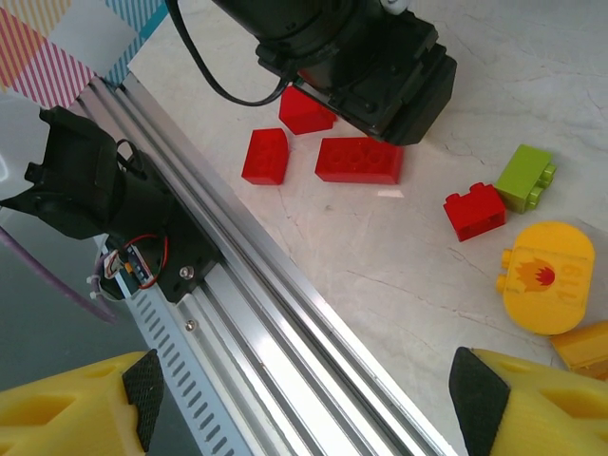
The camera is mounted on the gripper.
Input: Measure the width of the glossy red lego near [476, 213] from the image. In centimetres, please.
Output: 3.1 cm
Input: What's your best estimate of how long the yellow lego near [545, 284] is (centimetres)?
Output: 6.2 cm
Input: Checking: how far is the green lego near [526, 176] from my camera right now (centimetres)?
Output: 22.1 cm
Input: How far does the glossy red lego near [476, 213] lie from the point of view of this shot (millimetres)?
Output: 230 mm
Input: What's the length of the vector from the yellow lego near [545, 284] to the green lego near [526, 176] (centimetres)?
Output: 6.5 cm
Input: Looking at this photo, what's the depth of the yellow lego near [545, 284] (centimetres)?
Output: 20.2 cm
